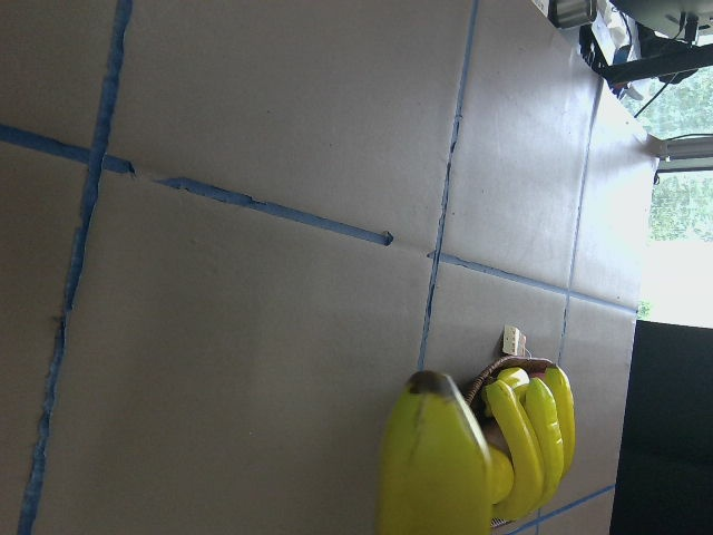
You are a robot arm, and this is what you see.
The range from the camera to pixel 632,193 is 112.2 centimetres.
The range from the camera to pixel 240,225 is 43.0 centimetres.
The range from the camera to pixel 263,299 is 45.2 centimetres.
